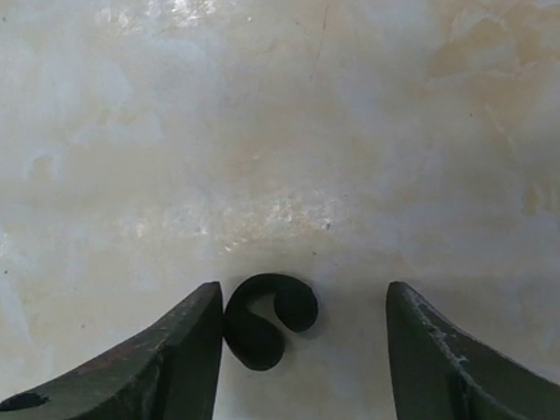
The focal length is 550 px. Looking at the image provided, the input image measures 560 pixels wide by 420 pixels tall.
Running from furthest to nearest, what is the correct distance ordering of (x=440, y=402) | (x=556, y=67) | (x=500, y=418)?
(x=556, y=67)
(x=440, y=402)
(x=500, y=418)

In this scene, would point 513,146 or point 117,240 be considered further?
point 117,240

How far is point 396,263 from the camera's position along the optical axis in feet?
0.493

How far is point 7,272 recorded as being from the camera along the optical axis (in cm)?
17.4

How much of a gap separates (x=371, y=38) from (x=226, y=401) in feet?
0.363

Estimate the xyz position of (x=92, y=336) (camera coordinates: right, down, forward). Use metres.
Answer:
(-0.056, 0.038, 0.168)

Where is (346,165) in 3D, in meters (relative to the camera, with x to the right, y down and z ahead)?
(0.019, -0.012, 0.153)

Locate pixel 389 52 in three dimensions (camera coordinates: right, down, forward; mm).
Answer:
(30, -43, 151)

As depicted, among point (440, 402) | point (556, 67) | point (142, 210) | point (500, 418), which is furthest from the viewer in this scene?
point (142, 210)

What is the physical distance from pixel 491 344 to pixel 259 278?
6.6 centimetres

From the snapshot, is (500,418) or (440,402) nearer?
(500,418)

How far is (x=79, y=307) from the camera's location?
16.9 centimetres

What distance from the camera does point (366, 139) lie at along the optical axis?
152 millimetres

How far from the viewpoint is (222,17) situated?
0.161 meters

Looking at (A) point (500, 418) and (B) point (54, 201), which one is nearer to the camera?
(A) point (500, 418)

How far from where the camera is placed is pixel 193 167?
0.532 feet

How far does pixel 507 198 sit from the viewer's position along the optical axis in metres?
0.144

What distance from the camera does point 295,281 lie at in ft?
0.504

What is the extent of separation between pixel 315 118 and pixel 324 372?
0.071 m

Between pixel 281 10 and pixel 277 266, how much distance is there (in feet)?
0.237

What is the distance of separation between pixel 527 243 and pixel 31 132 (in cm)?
14.8

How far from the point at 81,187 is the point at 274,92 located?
0.212 ft

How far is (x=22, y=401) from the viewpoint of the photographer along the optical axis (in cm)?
7.6
